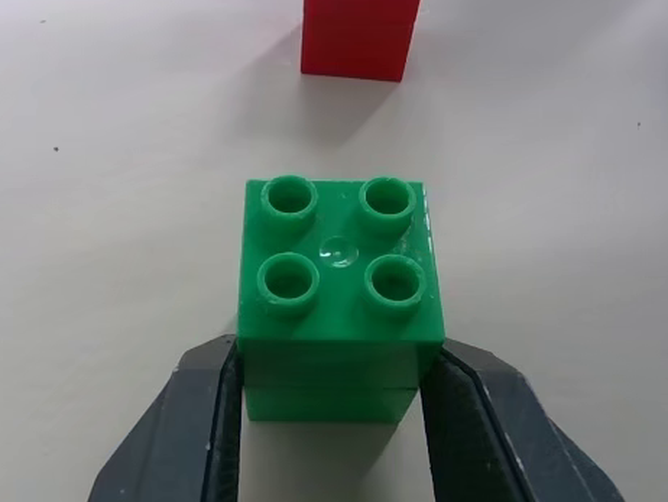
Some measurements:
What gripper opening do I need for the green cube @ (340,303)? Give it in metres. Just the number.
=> 0.029
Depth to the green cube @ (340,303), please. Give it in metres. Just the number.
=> 0.083
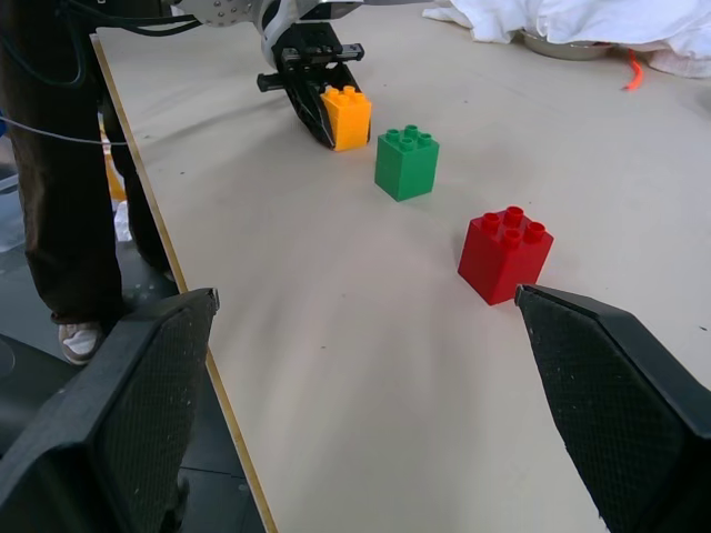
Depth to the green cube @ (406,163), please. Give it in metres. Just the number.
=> 0.292
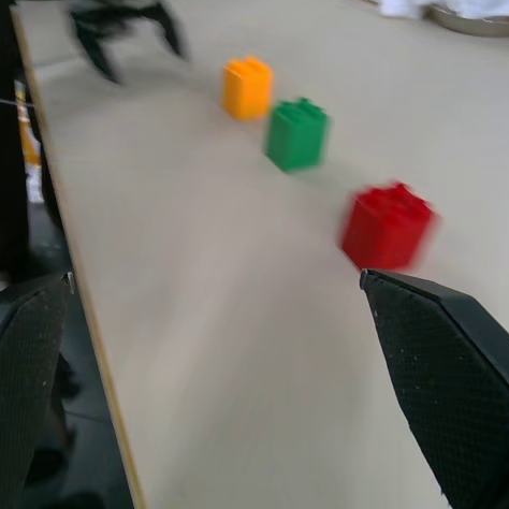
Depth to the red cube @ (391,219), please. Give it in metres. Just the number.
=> 0.205
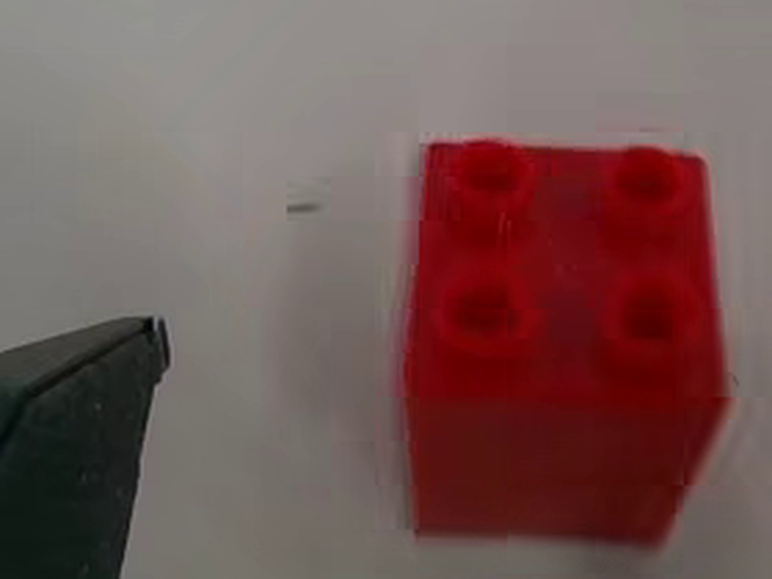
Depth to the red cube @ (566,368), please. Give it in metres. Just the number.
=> 0.100
